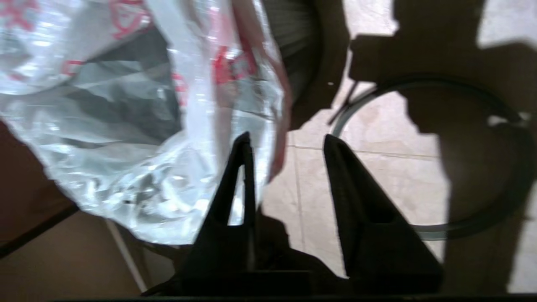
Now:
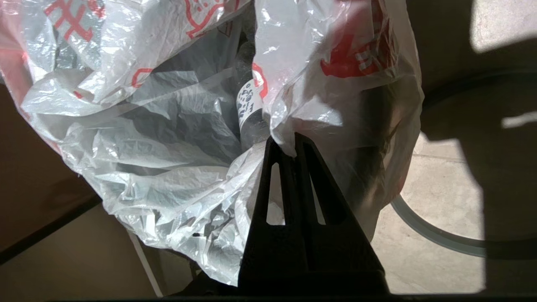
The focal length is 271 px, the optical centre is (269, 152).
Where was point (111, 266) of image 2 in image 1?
[97, 267]
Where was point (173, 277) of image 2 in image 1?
[157, 273]
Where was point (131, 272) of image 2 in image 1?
[117, 272]
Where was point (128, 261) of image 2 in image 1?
[114, 262]
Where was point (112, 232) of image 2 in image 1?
[97, 234]
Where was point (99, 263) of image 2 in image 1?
[84, 263]
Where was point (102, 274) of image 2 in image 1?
[88, 274]
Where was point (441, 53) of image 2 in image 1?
[366, 61]
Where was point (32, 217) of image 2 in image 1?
[17, 221]
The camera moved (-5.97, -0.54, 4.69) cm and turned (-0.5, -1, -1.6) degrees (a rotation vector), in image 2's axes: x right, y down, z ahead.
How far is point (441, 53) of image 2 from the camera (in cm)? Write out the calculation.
In image 1: (366, 61)
Lens distortion: small
Corrected for the turn = (366, 61) rotated by (0.5, 1, 1.6) degrees = (374, 61)
Disparity in x = 374 − 441 = -67 px
Pixels from centre = 374 − 269 = 105 px
Depth = (focal length × move right − pixels from centre × move ahead) / disparity = (271 × (-5.97) − 105 × 4.69) / (-67) = (-1617.87 − 492.45) / (-67) = -2110.32 / (-67) = 31.5 cm
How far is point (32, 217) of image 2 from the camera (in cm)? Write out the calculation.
In image 1: (17, 221)
Lens distortion: small
Corrected for the turn = (17, 221) rotated by (0.5, 1, 1.6) degrees = (24, 211)
Disparity in x = 24 − 32 = -8 px, too small to triangulate
Depth by eye ≈ 59.5 cm
